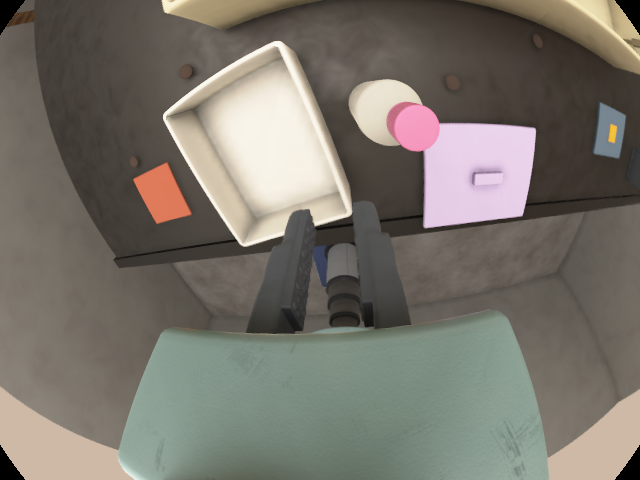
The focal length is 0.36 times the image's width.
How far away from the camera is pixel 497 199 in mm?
359

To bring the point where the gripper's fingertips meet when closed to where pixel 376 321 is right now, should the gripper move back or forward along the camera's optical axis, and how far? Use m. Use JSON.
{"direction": "back", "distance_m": 0.075}

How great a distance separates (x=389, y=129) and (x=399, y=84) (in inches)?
2.71

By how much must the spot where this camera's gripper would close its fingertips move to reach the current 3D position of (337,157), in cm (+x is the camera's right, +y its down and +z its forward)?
(1.9, -10.5, 20.5)

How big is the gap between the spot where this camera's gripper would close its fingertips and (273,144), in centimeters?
26.8

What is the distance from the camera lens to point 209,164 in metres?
0.330

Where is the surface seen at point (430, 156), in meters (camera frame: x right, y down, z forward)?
(0.184, -0.139, 0.334)

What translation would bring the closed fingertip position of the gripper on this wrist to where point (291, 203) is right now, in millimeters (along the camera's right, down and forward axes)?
(-61, -45, 285)

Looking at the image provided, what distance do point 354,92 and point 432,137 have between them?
0.171 m

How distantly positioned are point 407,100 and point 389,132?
37 mm

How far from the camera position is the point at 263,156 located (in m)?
0.363

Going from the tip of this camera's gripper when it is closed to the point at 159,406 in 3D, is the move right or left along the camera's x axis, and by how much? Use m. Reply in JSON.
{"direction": "left", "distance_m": 0.043}

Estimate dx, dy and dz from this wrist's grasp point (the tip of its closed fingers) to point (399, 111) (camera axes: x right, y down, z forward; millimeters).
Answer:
(45, -62, -3)

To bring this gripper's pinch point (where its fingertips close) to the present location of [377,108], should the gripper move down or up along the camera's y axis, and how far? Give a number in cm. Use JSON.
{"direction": "up", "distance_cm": 8.9}

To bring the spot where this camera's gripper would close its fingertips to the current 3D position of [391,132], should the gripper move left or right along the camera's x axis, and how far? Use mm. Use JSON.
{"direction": "right", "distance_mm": 43}

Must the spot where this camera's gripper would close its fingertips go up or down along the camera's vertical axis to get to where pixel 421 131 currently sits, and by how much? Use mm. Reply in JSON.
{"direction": "up", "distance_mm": 51}

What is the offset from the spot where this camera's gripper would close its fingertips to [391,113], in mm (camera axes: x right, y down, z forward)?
(44, -69, 10)

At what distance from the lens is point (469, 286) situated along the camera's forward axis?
1.645 meters

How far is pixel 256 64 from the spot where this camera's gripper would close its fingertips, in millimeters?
257

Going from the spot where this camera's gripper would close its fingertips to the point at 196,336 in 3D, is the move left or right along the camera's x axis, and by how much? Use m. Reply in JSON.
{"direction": "left", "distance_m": 0.038}
